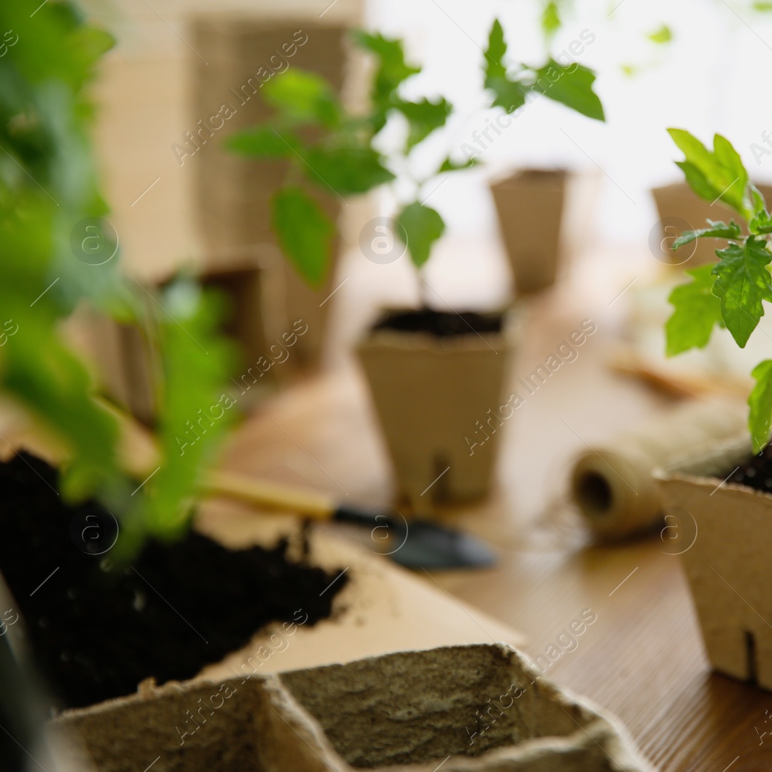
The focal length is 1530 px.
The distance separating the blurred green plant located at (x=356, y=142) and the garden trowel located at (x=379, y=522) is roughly 0.163 m.
